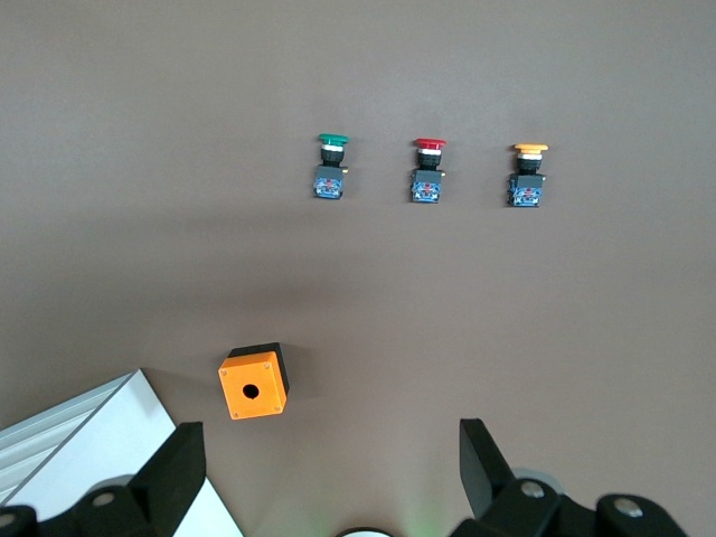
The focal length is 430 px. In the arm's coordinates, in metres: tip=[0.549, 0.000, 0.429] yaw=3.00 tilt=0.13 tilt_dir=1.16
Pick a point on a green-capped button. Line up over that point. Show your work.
Green-capped button: at (330, 166)
Where the gripper would land: (360, 238)
Offset right in the picture: about -0.036 m
Offset up in the picture: about 0.096 m
Picture right, in the arm's axes = (cos(yaw), sin(yaw)) = (cos(3.00), sin(3.00)) = (-0.990, 0.141)
Picture up, in the arm's axes = (-sin(yaw), cos(yaw)) = (-0.141, -0.990)
Move = offset right * picture right + offset up * picture up = -0.036 * (-0.990, 0.141) + 0.096 * (-0.141, -0.990) = (0.022, -0.100) m
Target = tip + move = (0.549, 0.000) + (0.022, -0.100) = (0.571, -0.100) m
Length of the move = sqrt(0.022^2 + (-0.100)^2) = 0.102 m
Lined up before the move (within 0.02 m)? 0.102 >= 0.02, so no
